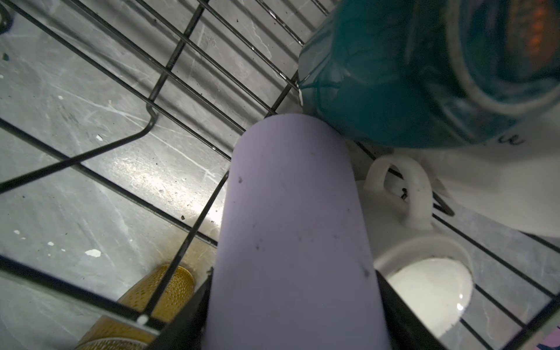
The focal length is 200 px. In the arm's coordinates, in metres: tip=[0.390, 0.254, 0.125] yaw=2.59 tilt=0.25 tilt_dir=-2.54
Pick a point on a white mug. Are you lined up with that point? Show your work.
White mug: at (424, 273)
Going straight down, the gripper lands at: (279, 194)
Error right in the image ≈ 0.075 m
Error up in the image ≈ -0.007 m
Image right, in the arm's axes = (cos(yaw), sin(yaw)) = (cos(2.59), sin(2.59)) = (-0.852, 0.524)
Image up, in the arm's axes = (-sin(yaw), cos(yaw)) = (-0.524, -0.852)
Move = error right × image right + error up × image up = 0.075 × (-0.852, 0.524) + (-0.007) × (-0.524, -0.852) = (-0.060, 0.045) m
Goal = tip + move = (0.390, 0.254) + (-0.060, 0.045) = (0.330, 0.299) m
Length of the move = √((-0.060)² + 0.045²) = 0.075 m
Lined up (within 0.02 m)? 0.075 ≥ 0.02, so no
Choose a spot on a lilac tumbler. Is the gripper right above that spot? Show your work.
Lilac tumbler: at (290, 227)
Going straight down, the gripper lands at: (279, 194)
Error right in the image ≈ -0.001 m
Error up in the image ≈ 0.036 m (as if seen from straight overhead; perspective puts the point's pixel below the landing spot)
Image right, in the arm's axes = (cos(yaw), sin(yaw)) = (cos(2.59), sin(2.59)) = (-0.852, 0.524)
Image up, in the arm's axes = (-sin(yaw), cos(yaw)) = (-0.524, -0.852)
Move = error right × image right + error up × image up = -0.001 × (-0.852, 0.524) + 0.036 × (-0.524, -0.852) = (-0.018, -0.031) m
Goal = tip + move = (0.390, 0.254) + (-0.018, -0.031) = (0.372, 0.223) m
Length of the move = √((-0.018)² + (-0.031)²) = 0.036 m
Lined up (within 0.02 m)? 0.036 ≥ 0.02, so no
